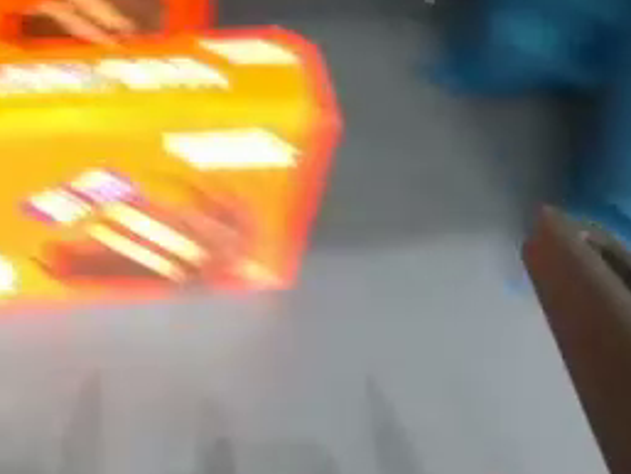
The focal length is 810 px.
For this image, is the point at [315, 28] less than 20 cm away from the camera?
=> nope
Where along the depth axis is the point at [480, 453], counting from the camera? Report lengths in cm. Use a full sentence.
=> The z-distance from the camera to the point at [480, 453] is 31.1 cm.
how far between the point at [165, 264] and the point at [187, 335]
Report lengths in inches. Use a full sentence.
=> The segment joining the point at [165, 264] and the point at [187, 335] has a length of 1.2 in.
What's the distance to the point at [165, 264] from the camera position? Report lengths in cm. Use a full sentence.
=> The range from the camera to the point at [165, 264] is 32.0 cm.
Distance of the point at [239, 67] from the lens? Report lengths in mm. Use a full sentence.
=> The z-distance from the camera to the point at [239, 67] is 279 mm.
